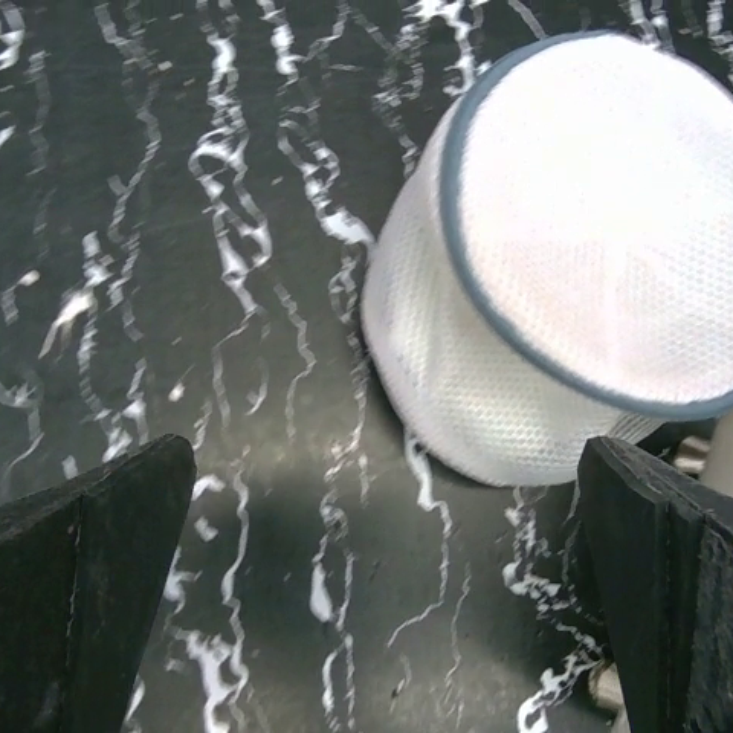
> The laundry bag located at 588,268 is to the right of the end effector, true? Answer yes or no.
yes
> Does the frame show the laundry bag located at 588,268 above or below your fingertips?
above
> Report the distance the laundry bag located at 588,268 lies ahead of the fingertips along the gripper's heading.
11.2cm
